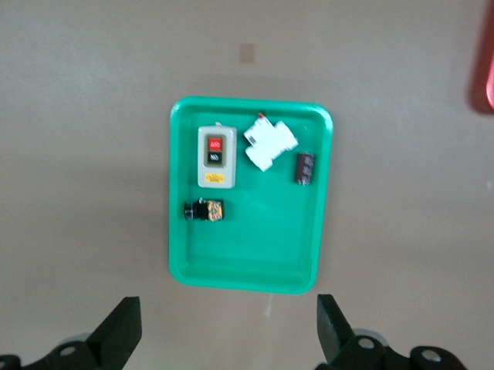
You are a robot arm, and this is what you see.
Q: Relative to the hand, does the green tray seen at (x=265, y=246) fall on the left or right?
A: Right.
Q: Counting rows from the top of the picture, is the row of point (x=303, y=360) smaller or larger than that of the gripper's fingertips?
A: Larger.
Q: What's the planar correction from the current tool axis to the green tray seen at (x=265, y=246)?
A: Right 0.038 m, down 0.078 m.
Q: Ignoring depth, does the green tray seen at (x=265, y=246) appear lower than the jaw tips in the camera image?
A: No.
